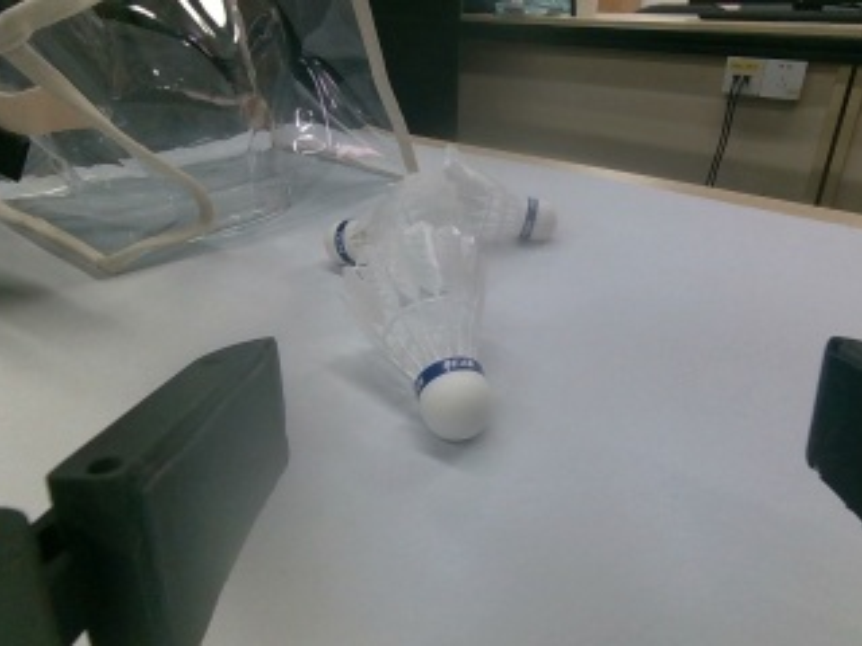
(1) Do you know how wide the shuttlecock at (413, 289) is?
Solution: 1.7 inches
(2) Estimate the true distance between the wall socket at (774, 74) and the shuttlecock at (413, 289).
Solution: 56.0 inches
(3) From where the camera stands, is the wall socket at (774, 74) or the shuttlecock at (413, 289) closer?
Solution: the shuttlecock
